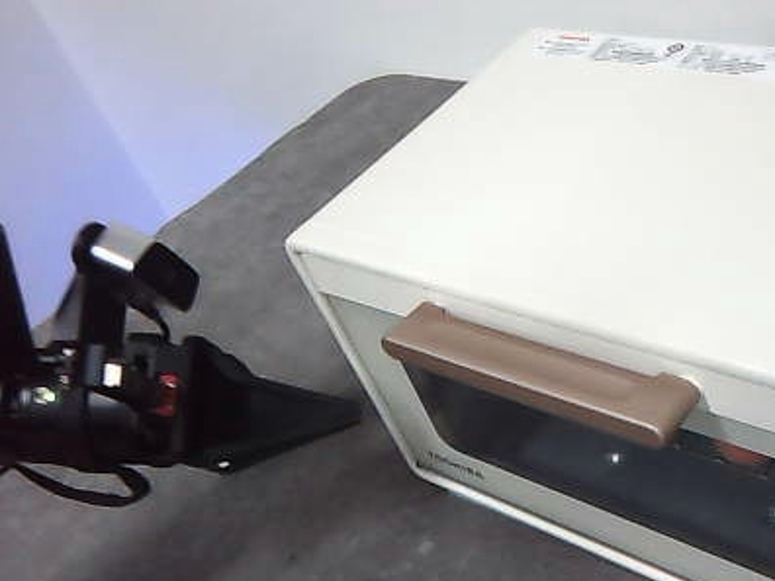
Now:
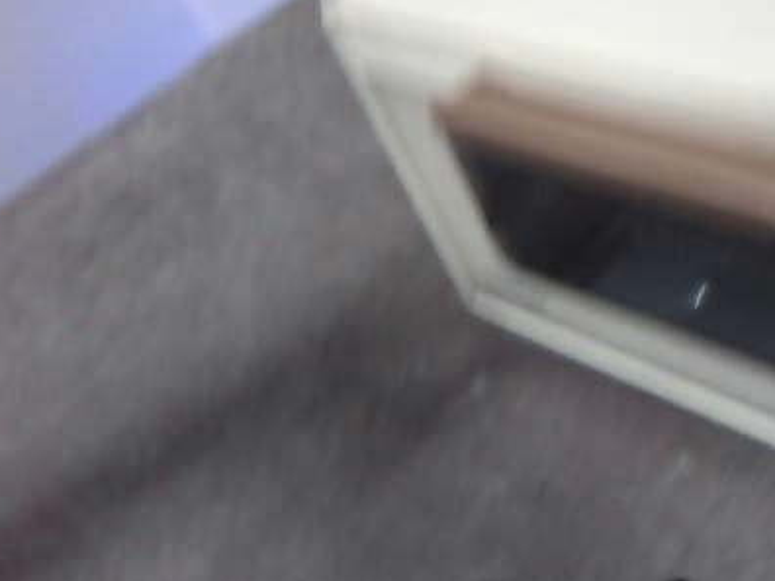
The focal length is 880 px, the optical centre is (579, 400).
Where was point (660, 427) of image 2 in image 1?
[586, 580]
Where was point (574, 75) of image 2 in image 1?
[501, 313]
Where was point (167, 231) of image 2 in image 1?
hidden
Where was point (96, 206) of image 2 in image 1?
hidden
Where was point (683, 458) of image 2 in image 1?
out of view
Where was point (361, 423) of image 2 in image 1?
out of view
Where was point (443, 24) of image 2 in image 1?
[396, 267]
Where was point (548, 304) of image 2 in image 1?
[486, 474]
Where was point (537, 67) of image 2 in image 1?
[471, 304]
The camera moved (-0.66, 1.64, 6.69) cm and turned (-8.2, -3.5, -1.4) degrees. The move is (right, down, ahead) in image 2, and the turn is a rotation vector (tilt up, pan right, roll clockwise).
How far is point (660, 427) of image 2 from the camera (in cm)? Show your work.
Match in image 1: (586, 580)
Lens distortion: small
With the camera's turn undone = (586, 580) rotated by (8.2, 3.5, 1.4) degrees = (636, 453)
Parallax in y = 453 - 427 = 26 px
Pixels from centre = 453 - 400 = 53 px
Depth = (focal length · move down - pixels from centre · move ahead) / parallax = (880 · 1.64 - 53 · 6.69) / 26 = (1443.2 - 354.57) / 26 = 1088.63 / 26 = 41.9 cm
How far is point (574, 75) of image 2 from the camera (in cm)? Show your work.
Match in image 1: (501, 313)
Lens distortion: small
With the camera's turn undone = (501, 313) rotated by (8.2, 3.5, 1.4) degrees = (558, 182)
Parallax in y = 182 - 75 = 107 px
Pixels from centre = 182 - 400 = -218 px
Depth = (focal length · move down - pixels from centre · move ahead) / parallax = (880 · 1.64 - (-218) · 6.69) / 107 = (1443.2 - (-1458.42)) / 107 = 2901.62 / 107 = 27.1 cm
